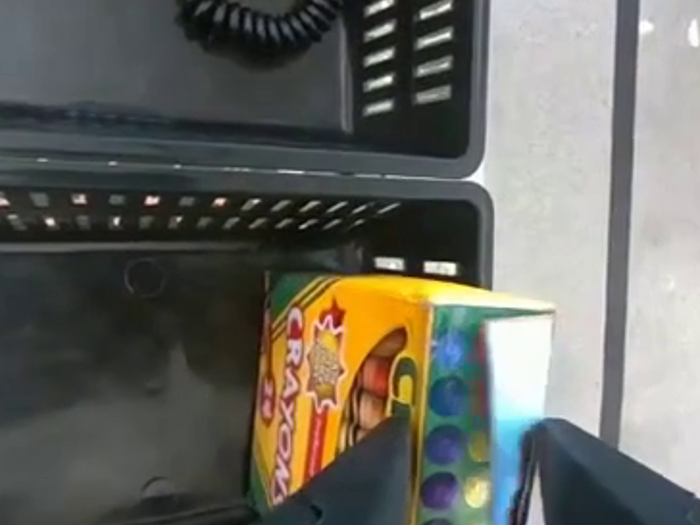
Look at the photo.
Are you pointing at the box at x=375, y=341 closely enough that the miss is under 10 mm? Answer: no
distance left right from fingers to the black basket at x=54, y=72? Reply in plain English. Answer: The sideways correction needed to align the end effector with the black basket at x=54, y=72 is 105 mm to the left.
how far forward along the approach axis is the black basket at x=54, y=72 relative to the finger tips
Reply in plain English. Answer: The along-axis distance from the fingertips to the black basket at x=54, y=72 works out to 73 mm.
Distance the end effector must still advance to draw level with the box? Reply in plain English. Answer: The fingertips would draw level with the box after a forward move of 12 mm.
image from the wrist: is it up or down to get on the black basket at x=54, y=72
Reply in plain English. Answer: To face the black basket at x=54, y=72 head-on, the arm should shift in its camera frame up.
